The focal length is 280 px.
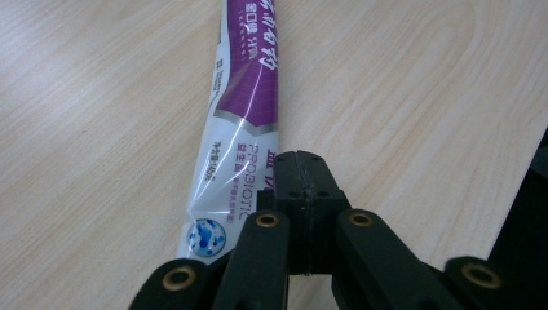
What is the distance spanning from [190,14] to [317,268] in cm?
17.7

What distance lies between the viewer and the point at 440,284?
0.164 ft

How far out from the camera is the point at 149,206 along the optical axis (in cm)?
12.6

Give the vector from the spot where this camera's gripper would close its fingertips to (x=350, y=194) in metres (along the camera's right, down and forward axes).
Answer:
(0.024, 0.010, 0.009)

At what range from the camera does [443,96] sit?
0.143 meters

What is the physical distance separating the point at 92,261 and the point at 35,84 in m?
0.118

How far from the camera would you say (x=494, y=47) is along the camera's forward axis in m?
0.156

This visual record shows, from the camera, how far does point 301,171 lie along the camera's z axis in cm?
8.9

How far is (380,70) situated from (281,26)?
6.7cm

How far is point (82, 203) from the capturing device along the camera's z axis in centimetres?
12.8

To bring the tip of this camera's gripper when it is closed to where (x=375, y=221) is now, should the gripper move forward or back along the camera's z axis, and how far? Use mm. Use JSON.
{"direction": "back", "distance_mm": 44}

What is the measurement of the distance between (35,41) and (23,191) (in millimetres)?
111

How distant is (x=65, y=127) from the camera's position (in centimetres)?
14.8

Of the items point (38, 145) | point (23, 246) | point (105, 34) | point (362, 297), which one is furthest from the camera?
point (105, 34)

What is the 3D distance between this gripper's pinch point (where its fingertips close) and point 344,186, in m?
0.025

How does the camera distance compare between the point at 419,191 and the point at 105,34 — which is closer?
the point at 419,191

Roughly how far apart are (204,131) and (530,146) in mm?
147

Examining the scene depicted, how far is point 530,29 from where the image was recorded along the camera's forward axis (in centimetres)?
16.1

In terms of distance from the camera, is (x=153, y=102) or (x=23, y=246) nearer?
(x=23, y=246)

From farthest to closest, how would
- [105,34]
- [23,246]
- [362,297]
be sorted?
1. [105,34]
2. [23,246]
3. [362,297]

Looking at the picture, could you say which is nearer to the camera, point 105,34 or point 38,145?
point 38,145

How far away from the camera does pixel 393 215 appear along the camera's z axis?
117 mm

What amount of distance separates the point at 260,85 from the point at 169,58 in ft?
0.261

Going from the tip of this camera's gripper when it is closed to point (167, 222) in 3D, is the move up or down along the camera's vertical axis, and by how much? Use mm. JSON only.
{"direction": "down", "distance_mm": 22}

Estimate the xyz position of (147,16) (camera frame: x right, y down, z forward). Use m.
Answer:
(-0.085, -0.093, 0.187)

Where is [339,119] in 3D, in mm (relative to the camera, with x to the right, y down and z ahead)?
(33, -18, 140)

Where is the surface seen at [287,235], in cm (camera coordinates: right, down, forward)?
(0.3, 1.8, 6.4)
